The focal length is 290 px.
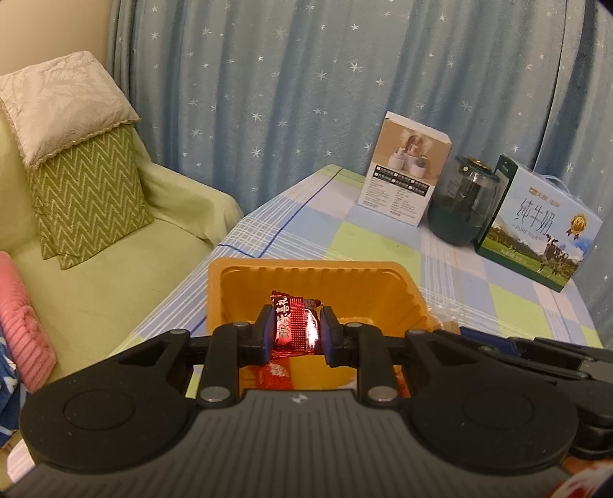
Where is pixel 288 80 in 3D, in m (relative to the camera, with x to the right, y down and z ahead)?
(-0.030, -0.456, 0.712)

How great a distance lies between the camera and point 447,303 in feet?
1.22

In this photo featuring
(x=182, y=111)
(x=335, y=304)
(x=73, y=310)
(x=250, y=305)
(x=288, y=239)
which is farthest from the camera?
(x=182, y=111)

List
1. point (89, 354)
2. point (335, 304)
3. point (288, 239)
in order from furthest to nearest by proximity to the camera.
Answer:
point (89, 354), point (288, 239), point (335, 304)

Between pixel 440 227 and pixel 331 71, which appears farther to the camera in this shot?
pixel 331 71

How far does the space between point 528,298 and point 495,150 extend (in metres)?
0.35

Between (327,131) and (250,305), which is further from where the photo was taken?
(327,131)

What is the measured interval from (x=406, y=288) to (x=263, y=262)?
0.511 feet

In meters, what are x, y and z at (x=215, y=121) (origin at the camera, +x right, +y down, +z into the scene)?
(-0.287, -0.420, 0.894)

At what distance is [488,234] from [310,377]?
45.9cm

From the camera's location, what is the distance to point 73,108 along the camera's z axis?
21.75 inches

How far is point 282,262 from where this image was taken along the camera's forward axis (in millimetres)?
281

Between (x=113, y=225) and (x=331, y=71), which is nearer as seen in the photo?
(x=331, y=71)

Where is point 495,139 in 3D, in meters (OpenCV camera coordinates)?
(0.475, -0.251, 0.542)

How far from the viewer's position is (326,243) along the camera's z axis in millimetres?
435

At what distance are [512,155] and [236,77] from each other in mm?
817

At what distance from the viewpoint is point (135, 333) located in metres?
0.25

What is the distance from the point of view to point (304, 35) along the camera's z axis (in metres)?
0.63

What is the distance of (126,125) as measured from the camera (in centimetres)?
76.2

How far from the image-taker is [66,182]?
603 mm

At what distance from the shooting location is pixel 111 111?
677 millimetres

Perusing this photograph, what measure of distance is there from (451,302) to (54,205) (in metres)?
0.97

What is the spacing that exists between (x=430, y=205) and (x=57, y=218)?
3.178 ft
